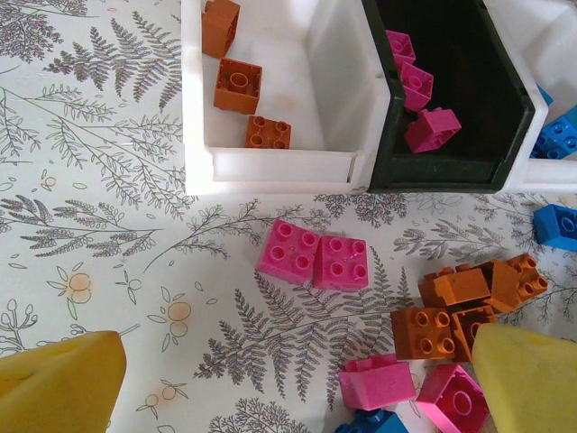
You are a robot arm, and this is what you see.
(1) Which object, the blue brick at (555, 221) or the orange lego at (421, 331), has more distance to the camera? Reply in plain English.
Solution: Between the blue brick at (555, 221) and the orange lego at (421, 331), the greater distance from the camera belongs to the blue brick.
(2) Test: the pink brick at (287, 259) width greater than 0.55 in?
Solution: yes
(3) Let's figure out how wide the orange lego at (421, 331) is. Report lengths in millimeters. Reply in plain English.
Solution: The physical width of the orange lego at (421, 331) comes out to 36 mm.
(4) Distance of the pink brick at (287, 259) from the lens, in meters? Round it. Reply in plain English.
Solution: The depth of the pink brick at (287, 259) is 0.22 m.
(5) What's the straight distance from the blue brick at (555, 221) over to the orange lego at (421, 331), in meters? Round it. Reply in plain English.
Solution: The distance of the blue brick at (555, 221) from the orange lego at (421, 331) is about 0.17 m.
